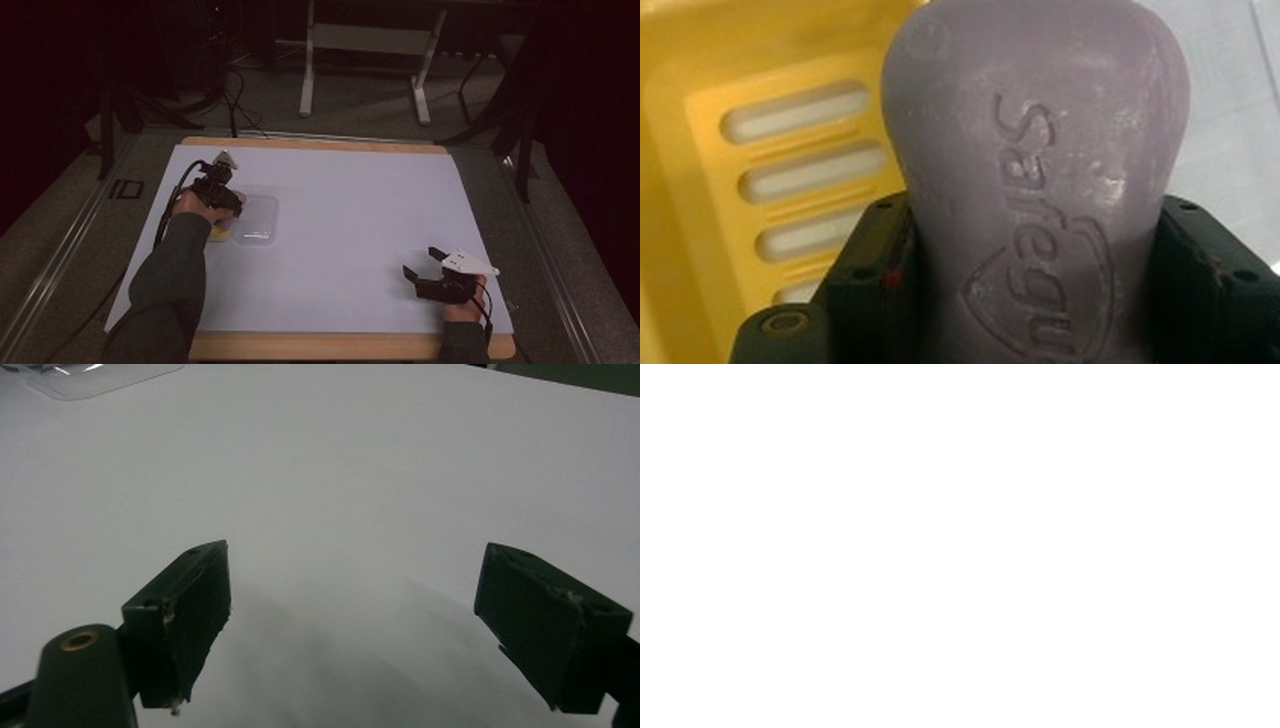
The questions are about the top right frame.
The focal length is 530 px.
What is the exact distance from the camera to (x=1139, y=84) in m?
0.076

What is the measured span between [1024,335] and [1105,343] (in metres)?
0.012

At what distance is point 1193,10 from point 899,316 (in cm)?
14.2

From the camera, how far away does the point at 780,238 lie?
0.152 m

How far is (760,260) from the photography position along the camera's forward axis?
5.92 inches

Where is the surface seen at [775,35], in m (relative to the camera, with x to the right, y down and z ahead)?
(-0.048, -0.038, 0.145)

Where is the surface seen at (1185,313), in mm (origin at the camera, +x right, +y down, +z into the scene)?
(33, 19, 75)

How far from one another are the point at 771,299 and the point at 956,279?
9.1cm

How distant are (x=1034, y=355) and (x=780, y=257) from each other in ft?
0.323

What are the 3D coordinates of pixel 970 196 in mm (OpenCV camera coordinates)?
(2, 2, 76)

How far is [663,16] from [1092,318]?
0.388 ft

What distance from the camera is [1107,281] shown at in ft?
0.245

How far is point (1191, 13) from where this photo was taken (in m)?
0.166

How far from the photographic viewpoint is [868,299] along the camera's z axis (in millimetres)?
70

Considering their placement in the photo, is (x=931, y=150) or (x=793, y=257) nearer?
(x=931, y=150)

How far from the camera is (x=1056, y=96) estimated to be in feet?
0.243

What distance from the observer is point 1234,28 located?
0.166 meters

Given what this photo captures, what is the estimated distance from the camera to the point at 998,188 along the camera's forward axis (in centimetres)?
7.5

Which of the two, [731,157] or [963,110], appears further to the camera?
[731,157]

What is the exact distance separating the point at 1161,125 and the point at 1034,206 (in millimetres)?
23
